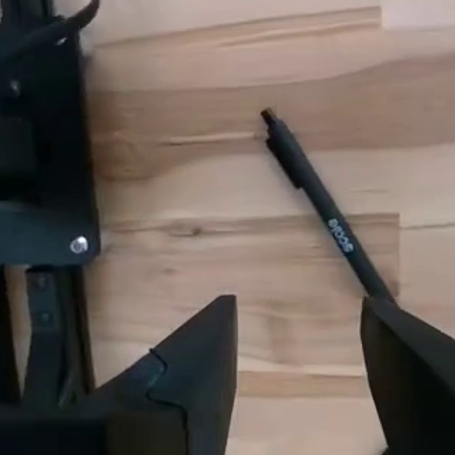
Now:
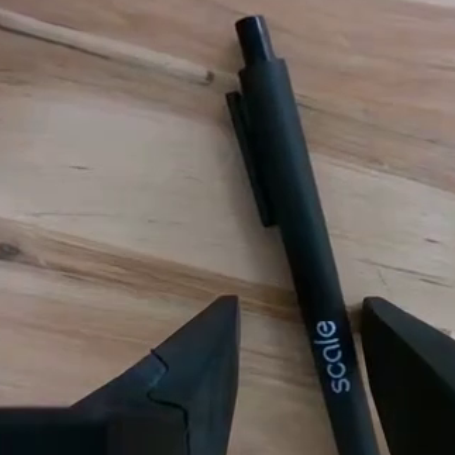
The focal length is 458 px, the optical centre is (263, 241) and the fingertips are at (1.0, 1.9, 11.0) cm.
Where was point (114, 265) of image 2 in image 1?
[242, 225]
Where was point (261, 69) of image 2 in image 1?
[274, 127]
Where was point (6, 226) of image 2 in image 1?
[193, 221]
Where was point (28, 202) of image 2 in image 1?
[201, 208]
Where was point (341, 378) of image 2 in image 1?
[347, 243]
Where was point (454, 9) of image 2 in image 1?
[352, 73]
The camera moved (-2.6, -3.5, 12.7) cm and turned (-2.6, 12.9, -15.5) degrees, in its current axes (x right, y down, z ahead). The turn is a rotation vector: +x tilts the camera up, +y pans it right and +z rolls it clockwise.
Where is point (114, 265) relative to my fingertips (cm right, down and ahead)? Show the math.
In image 1: (242, 225)
Lens distortion: small
Corrected for the turn = (242, 225) rotated by (2.6, -12.9, 15.5) degrees = (145, 184)
Shift in y = 184 - 265 = -81 px
Pixels from centre = 184 - 241 = -57 px
Depth = (focal length * move down - pixels from centre * move ahead) / shift = (458 * (-3.5) - (-57) * 12.7) / (-81) = (-1603 - (-723.9)) / (-81) = -879.1 / (-81) = 10.9 cm
Right of the camera = (x - centre x) * depth / focal length = (114 - 263) * 10.9 / 458 = -3.5 cm
Down from the camera = (y - centre y) * depth / focal length = (265 - 241) * 10.9 / 458 = 0.6 cm
Offset = (right, down, depth) - fingertips = (-3.5, 0.6, 10.9) - (1.0, 1.9, 11.0) = (-4.5, -1.3, -0.1) cm
Between the fingers? maybe
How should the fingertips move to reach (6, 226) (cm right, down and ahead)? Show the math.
In image 1: (193, 221)
Lens distortion: small
Corrected for the turn = (193, 221) rotated by (2.6, -12.9, 15.5) degrees = (94, 165)
Shift in x = 94 - 6 = 88 px
Pixels from centre = 94 - 263 = -169 px
Depth = (focal length * move right - pixels from centre * move ahead) / shift = (458 * (-2.6) - (-169) * 12.7) / 88 = (-1190.8 - (-2146.3)) / 88 = 955.5 / 88 = 10.9 cm
Right of the camera = (x - centre x) * depth / focal length = (6 - 263) * 10.9 / 458 = -6.1 cm
Down from the camera = (y - centre y) * depth / focal length = (226 - 241) * 10.9 / 458 = -0.4 cm
Offset = (right, down, depth) - fingertips = (-6.1, -0.4, 10.9) - (1.0, 1.9, 11.0) = (-7.1, -2.3, -0.1) cm
Between the fingers? no
